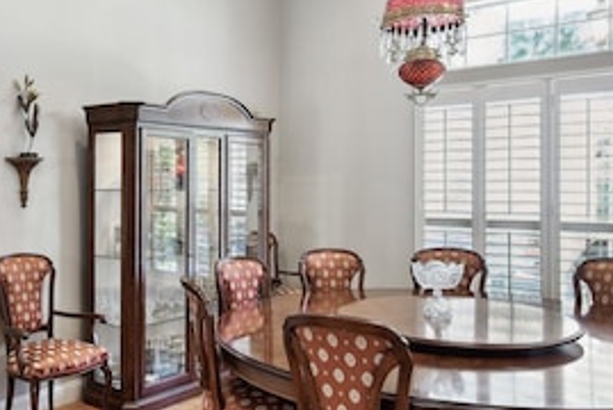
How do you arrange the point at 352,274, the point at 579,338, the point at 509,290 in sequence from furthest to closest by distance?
1. the point at 509,290
2. the point at 352,274
3. the point at 579,338

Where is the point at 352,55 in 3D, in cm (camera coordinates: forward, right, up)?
(558, 34, 129)

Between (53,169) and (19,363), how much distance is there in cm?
127

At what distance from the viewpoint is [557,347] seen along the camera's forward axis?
112 inches

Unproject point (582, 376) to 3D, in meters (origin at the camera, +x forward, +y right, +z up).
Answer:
(2.47, 0.93, -0.60)

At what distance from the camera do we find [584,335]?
10.2 feet

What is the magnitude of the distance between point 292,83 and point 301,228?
135 cm

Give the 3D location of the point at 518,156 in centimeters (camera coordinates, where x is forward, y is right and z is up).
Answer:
(495, 147, 36)

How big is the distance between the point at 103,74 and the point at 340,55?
224 cm

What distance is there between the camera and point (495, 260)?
5051mm

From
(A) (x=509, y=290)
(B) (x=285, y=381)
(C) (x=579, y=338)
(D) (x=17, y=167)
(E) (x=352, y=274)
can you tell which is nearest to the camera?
(B) (x=285, y=381)

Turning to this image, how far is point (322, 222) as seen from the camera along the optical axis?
18.8ft

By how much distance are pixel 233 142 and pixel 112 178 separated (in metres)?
1.01

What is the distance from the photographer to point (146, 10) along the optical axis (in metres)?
4.60

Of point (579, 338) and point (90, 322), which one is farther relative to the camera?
point (90, 322)

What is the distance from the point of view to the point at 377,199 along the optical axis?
216 inches

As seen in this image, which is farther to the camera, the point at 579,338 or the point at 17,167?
the point at 17,167

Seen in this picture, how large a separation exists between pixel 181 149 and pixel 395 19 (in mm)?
1772

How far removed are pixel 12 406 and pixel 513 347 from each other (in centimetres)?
277

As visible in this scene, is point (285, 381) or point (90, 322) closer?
point (285, 381)

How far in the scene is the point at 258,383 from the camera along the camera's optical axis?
2514 millimetres

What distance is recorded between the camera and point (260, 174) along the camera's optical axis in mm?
4945

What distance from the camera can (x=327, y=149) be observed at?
571 cm
